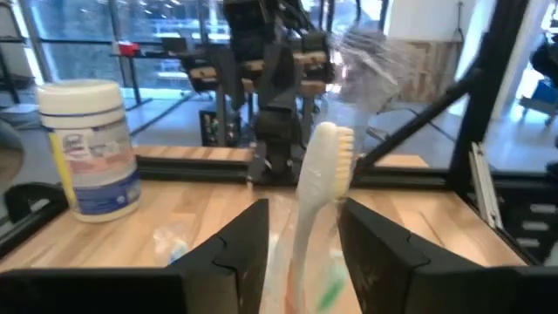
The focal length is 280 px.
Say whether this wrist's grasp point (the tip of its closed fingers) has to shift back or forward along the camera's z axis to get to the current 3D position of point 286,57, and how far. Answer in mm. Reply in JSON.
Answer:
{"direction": "forward", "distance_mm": 206}

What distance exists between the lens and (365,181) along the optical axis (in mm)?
568

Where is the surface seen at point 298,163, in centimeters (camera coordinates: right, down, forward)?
(3.6, 0.8, 57.1)

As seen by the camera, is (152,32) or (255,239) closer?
(255,239)

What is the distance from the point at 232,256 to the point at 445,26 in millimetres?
5159

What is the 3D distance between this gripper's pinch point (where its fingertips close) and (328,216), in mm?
14

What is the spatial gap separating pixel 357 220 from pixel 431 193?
1.828 ft

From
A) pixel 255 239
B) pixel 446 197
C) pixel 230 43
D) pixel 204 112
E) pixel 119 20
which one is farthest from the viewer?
pixel 119 20

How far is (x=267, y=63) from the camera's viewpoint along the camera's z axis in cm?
30.9

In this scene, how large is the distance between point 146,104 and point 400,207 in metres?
4.562

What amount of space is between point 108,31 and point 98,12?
282mm

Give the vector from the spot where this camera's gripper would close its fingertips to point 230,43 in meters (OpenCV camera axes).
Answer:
(-0.070, -0.158, 0.228)

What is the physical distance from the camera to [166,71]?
4216 millimetres

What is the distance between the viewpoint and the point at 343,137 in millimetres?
108

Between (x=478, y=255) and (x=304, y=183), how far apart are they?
418 millimetres

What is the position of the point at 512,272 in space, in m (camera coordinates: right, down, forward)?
(0.030, 0.015, 0.036)

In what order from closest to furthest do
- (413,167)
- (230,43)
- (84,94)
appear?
(230,43)
(84,94)
(413,167)

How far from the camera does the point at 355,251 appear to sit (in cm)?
8.8

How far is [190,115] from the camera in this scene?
12.409 ft

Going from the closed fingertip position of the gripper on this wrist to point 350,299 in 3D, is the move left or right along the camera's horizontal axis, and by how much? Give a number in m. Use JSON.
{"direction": "right", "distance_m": 0.073}

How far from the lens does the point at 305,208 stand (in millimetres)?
119

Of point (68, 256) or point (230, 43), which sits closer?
point (230, 43)

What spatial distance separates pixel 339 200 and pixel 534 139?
436.9cm

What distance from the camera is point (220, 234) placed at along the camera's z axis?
74mm

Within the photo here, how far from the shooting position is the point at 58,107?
36.2 cm

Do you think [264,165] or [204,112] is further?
[204,112]

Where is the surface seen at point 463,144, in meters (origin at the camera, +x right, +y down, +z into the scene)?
(0.345, -0.029, 0.529)
